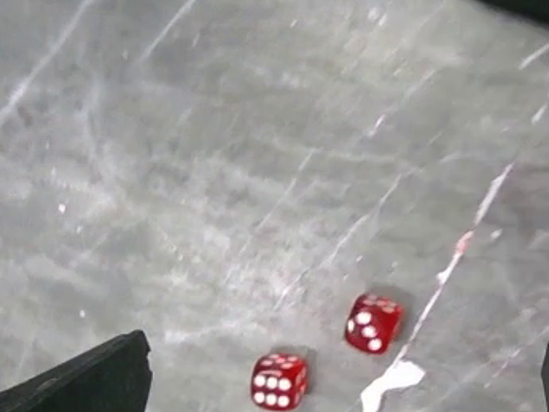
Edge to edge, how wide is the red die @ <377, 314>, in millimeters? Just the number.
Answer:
19
